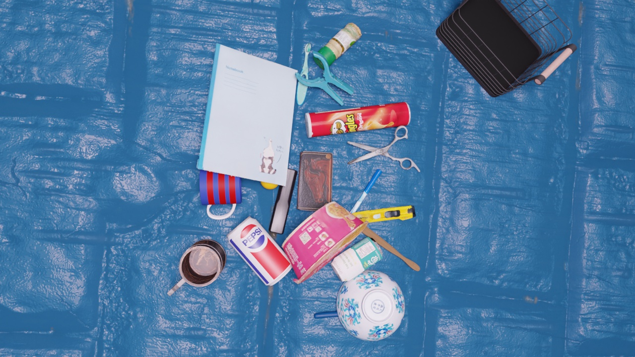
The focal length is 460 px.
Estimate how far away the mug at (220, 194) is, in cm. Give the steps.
Opposite edges: (220, 173), (220, 219)
True size across the line of sight ≈ 9.2 cm
Apparent size = 219 - 173 = 46 px
Depth = focal length · true size / apparent size = 460 · 9.2 / 46 = 92.0 cm
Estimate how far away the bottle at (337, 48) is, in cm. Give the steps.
Opposite edges: (317, 64), (358, 26)
True size across the line of sight ≈ 11.7 cm
Apparent size = √((358 - 317)² + (64 - 26)²) = 56 px
Depth = focal length · true size / apparent size = 460 · 11.7 / 56 = 96.1 cm
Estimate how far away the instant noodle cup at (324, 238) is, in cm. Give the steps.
Opposite edges: (294, 281), (366, 222)
True size across the line of sight ≈ 18.1 cm
Apparent size = √((366 - 294)² + (281 - 222)²) = 93 px
Depth = focal length · true size / apparent size = 460 · 18.1 / 93 = 89.5 cm
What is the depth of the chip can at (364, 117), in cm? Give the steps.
Opposite edges: (305, 125), (410, 113)
True size across the line of sight ≈ 22.1 cm
Apparent size = √((410 - 305)² + (125 - 113)²) = 106 px
Depth = focal length · true size / apparent size = 460 · 22.1 / 106 = 95.9 cm
